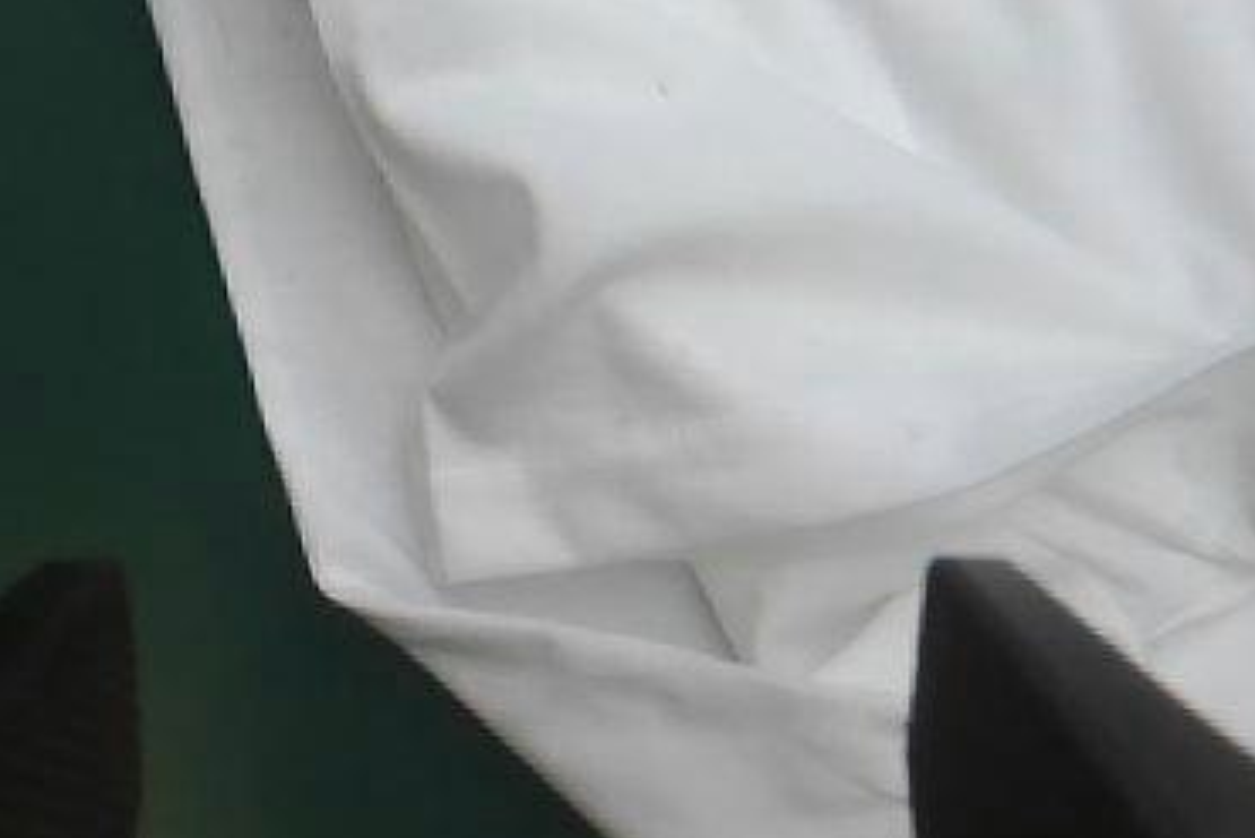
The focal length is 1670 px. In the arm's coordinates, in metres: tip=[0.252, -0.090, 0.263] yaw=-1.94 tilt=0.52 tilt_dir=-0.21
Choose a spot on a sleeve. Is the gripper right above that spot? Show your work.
Sleeve: at (870, 425)
Spot straight below the gripper: (621, 569)
Gap right in the image ≈ 0.041 m
Gap up in the image ≈ 0.022 m
Image right, in the arm's axes = (cos(yaw), sin(yaw)) = (cos(-1.94), sin(-1.94)) = (-0.361, -0.933)
Image up, in the arm's axes = (-sin(yaw), cos(yaw)) = (0.933, -0.361)
Move = gap right × image right + gap up × image up = 0.041 × (-0.361, -0.933) + 0.022 × (0.933, -0.361) = (0.006, -0.046) m
Goal = tip + move = (0.252, -0.090) + (0.006, -0.046) = (0.258, -0.136) m
Length of the move = √(0.006² + (-0.046)²) = 0.046 m
Lined up (within 0.02 m)? 0.046 ≥ 0.02, so no
